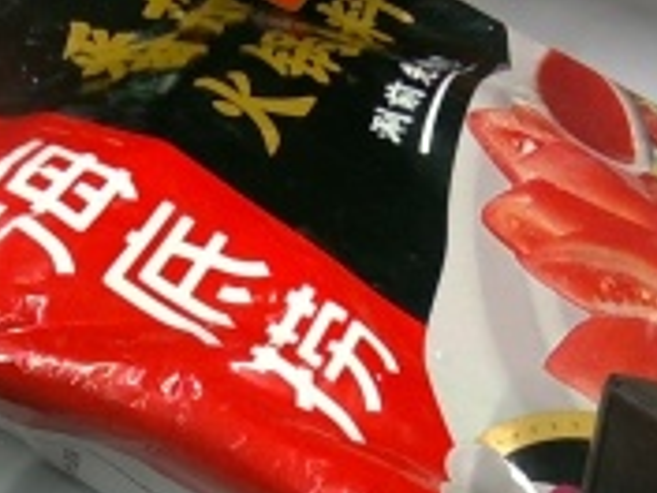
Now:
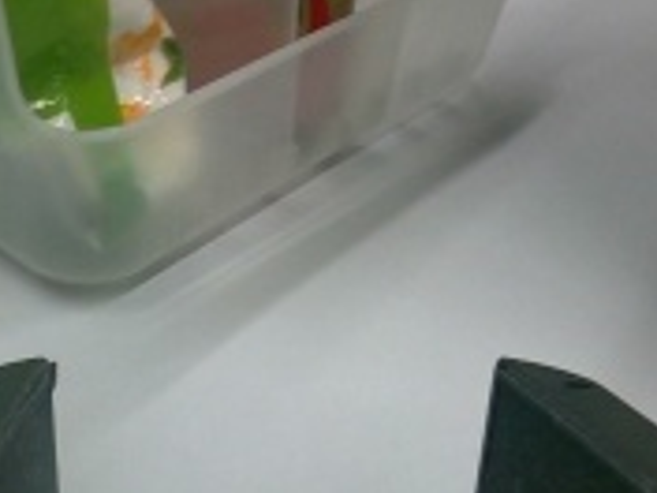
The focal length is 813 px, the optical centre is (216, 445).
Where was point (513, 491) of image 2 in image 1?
on the gripper
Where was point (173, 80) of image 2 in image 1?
out of view
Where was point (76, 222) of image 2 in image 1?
out of view
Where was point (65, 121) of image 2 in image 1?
out of view
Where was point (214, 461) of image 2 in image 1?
out of view
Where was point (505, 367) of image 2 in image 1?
on the gripper
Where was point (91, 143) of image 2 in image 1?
out of view
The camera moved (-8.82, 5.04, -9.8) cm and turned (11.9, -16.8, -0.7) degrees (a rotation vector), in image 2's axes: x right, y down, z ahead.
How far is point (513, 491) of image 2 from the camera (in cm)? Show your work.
In image 1: it moves with the camera, so can't triangulate
Depth ≈ 9.9 cm
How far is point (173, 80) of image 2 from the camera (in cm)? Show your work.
In image 1: out of view, so can't triangulate
Depth ≈ 21.7 cm
